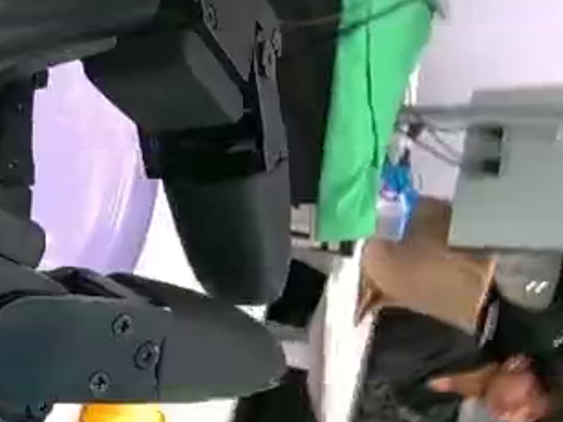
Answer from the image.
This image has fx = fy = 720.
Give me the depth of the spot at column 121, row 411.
46.4 centimeters
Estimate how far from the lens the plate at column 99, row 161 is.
44.3 centimeters
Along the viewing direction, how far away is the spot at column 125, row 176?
46.1 centimeters
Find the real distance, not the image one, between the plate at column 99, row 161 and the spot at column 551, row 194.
112.7 centimeters
